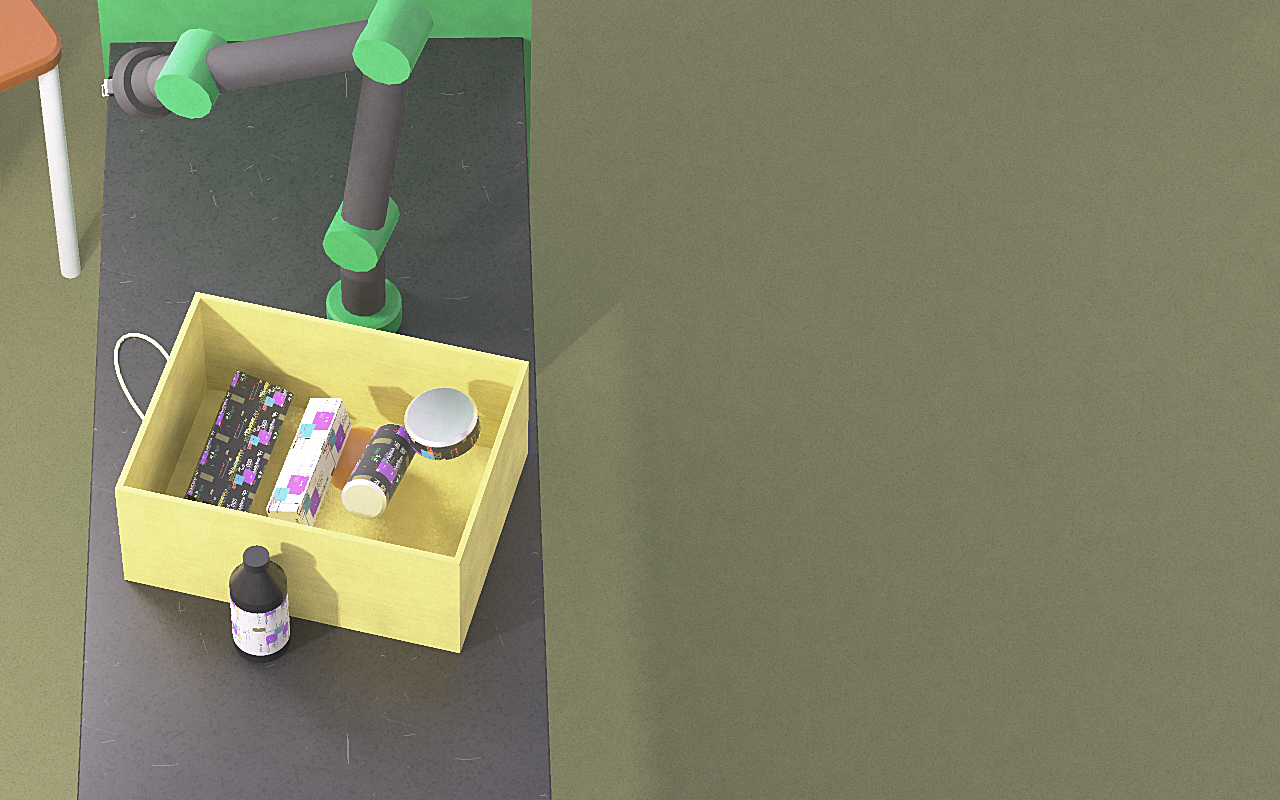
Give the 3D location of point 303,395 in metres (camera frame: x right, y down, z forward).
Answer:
(-0.398, -0.005, 5.215)

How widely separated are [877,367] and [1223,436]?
49.3 cm

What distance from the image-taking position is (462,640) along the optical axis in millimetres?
5019

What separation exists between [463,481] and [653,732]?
76.1 centimetres

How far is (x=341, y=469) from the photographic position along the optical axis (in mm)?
5100

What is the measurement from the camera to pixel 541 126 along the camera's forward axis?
21.276 feet

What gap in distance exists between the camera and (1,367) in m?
6.173

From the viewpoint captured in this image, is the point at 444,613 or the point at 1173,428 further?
the point at 1173,428

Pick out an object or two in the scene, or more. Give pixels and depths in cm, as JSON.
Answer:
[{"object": "can", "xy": [378, 472], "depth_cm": 498.9}]

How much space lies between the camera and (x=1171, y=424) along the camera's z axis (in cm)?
616.3

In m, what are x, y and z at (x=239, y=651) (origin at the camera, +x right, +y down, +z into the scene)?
(-0.454, 0.285, 5.006)

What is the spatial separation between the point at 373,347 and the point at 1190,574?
141.3cm

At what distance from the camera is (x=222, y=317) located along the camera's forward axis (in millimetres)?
5139

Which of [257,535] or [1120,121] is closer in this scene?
[257,535]

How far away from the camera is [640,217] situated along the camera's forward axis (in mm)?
6379

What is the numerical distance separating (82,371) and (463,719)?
1.399 meters

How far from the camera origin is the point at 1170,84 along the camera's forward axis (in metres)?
6.571

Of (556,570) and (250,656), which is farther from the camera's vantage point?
(556,570)
